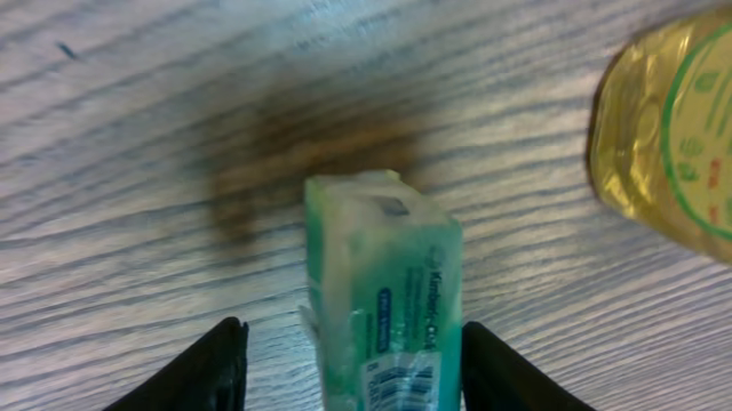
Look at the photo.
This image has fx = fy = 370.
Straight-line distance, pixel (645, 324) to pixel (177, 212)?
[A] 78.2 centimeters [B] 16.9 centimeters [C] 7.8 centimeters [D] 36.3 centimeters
B
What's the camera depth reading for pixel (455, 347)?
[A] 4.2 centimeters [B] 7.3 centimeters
B
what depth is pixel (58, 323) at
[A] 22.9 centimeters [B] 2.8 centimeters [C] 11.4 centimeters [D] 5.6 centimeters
C
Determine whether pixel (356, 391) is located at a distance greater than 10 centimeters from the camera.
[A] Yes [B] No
B
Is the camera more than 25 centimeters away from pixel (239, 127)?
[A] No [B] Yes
A
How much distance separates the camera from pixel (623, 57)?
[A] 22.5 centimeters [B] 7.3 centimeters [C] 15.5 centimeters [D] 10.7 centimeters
D
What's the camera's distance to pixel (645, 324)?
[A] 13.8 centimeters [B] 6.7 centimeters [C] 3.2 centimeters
A
